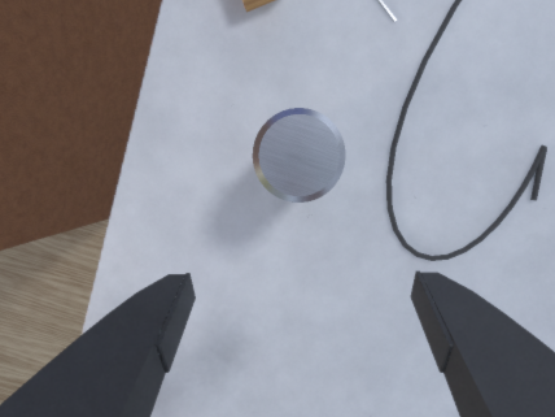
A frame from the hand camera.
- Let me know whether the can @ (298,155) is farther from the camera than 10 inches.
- nope
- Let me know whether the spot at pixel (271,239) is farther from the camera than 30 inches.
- nope
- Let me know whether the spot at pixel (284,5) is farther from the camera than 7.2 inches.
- yep
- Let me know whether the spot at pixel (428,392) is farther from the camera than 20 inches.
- nope
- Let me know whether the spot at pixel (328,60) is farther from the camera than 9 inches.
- yep
